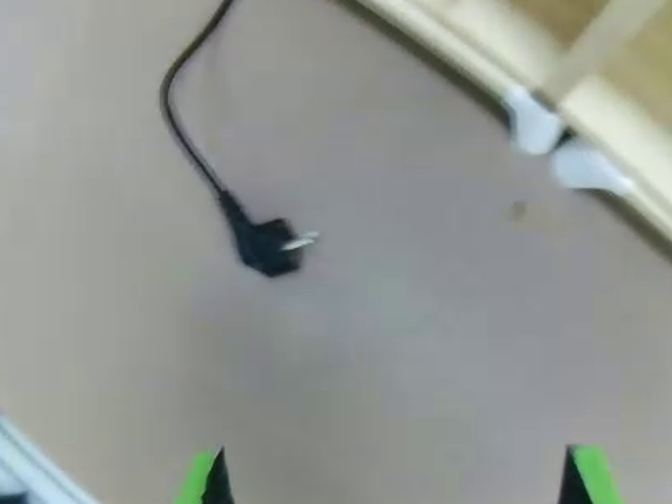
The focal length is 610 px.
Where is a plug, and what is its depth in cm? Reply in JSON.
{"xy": [268, 247], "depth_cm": 38.5}
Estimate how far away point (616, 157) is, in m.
0.371
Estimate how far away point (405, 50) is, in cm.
43.0
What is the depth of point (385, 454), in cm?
40.7
